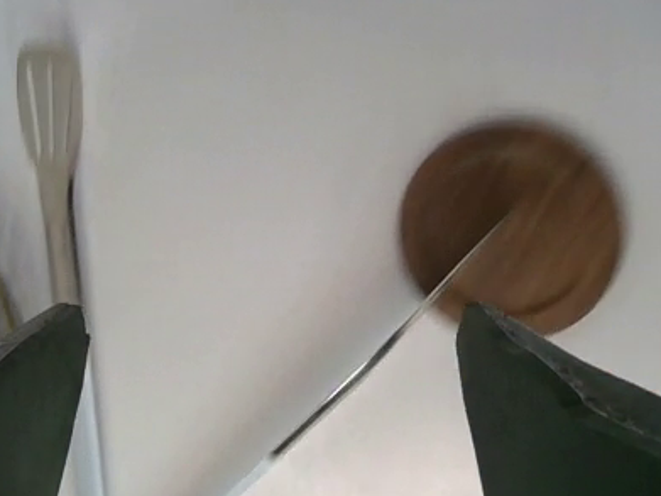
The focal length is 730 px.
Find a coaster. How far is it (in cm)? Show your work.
Location: (509, 166)
Edge pixels: (403, 205), (620, 242)
Size in pixels = √((620 − 403)² + (242 − 205)²) = 220 px
Physical size ≈ 8.6 cm
Distance = focal length × physical size ÷ size in pixels = 730 × 8.6 ÷ 220 = 28.5 cm
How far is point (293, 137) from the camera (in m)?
0.33
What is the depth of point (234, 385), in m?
0.35
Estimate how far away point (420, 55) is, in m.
0.31
